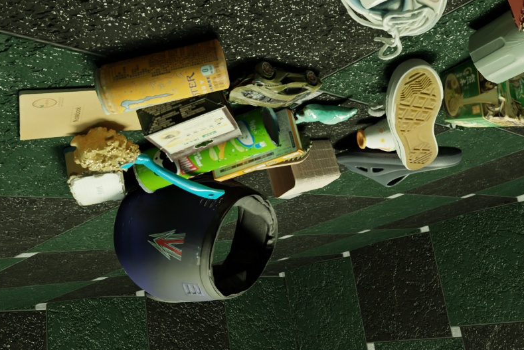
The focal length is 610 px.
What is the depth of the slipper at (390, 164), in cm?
117.1
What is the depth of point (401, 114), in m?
0.926
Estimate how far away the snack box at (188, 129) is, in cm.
83.9
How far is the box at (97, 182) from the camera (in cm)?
99.4
